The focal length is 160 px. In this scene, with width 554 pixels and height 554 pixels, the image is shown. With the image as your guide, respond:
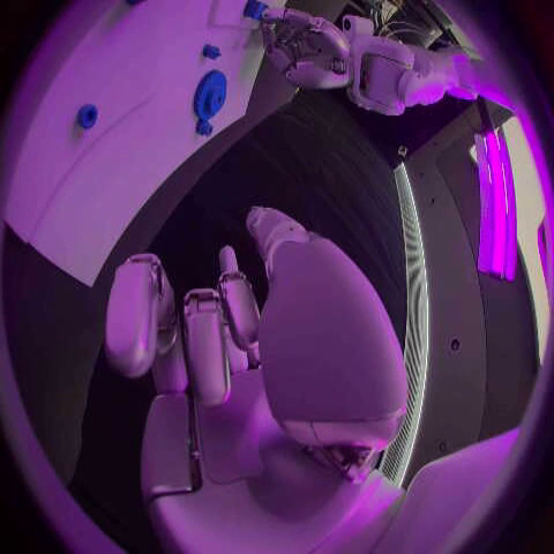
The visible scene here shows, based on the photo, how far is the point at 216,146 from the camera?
28.3 cm

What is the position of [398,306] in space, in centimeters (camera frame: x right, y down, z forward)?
(129.8, 25.3, 129.9)

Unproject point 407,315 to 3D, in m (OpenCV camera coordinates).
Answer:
(1.529, 0.362, 1.363)

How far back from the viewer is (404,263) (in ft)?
5.037

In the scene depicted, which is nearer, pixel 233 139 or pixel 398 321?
pixel 233 139

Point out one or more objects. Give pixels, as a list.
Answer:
- black table [323, 162]
- white task board plate [114, 128]

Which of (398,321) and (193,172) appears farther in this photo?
(398,321)

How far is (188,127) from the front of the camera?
0.161m

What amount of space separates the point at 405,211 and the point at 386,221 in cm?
79.0

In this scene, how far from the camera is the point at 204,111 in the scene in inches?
6.20

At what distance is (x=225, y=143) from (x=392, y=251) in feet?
5.866

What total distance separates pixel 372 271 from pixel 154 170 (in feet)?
4.488

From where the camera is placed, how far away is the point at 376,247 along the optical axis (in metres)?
1.222

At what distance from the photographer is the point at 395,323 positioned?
1.199m

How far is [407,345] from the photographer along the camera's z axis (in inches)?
48.75

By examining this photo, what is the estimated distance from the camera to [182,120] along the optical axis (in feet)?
0.469

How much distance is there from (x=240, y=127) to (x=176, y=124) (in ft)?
0.818
